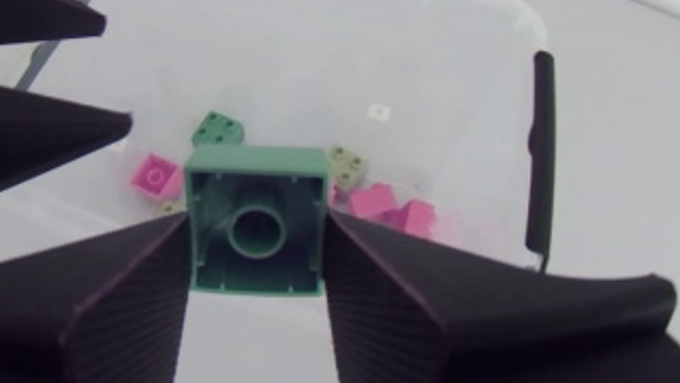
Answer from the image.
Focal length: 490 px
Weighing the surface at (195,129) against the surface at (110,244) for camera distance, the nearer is the surface at (110,244).
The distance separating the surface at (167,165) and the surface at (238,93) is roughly 8.0 centimeters.
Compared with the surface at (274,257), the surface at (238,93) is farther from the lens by 25.3 centimeters.
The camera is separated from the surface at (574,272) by 36.7 centimeters.
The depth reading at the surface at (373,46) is 29.3 centimeters.
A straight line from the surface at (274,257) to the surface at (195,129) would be 32.3 centimeters long.
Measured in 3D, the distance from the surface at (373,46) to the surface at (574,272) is 24.8 centimeters.
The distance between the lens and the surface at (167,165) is 36.3 centimeters.
